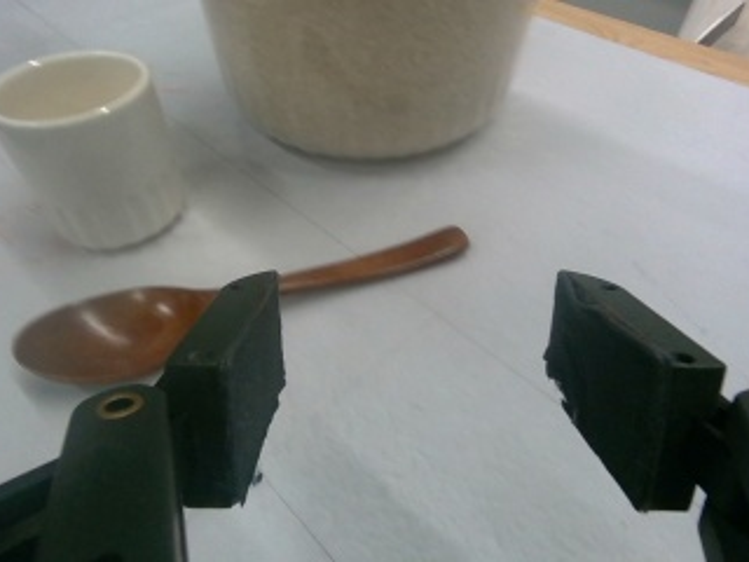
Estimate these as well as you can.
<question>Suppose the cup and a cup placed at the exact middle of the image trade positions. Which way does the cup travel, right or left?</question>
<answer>right</answer>
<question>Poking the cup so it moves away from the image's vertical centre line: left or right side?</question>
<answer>right</answer>
